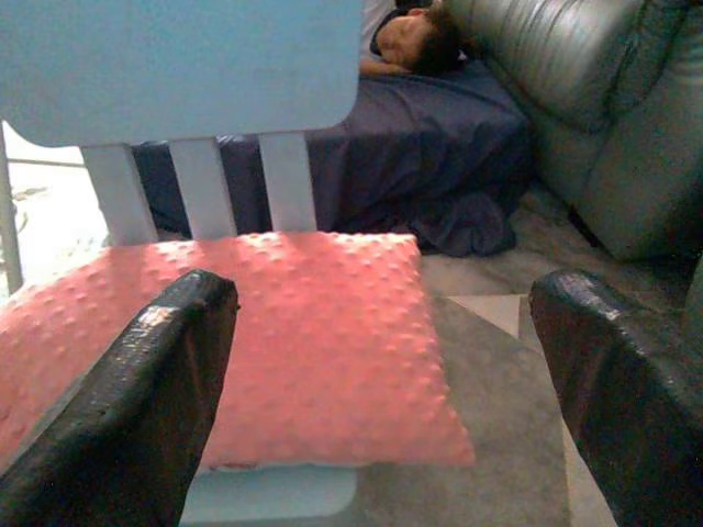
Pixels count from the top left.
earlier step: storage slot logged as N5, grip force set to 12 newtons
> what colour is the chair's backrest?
light blue
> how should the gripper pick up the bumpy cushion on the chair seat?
pinch a soft edge, lift slowly
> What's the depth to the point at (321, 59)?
0.382 m
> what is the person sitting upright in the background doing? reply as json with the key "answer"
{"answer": "they're not sitting upright, they're lying down"}
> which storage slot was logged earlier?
the storage slot logged earlier was N5.
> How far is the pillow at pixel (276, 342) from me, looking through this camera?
0.360 m
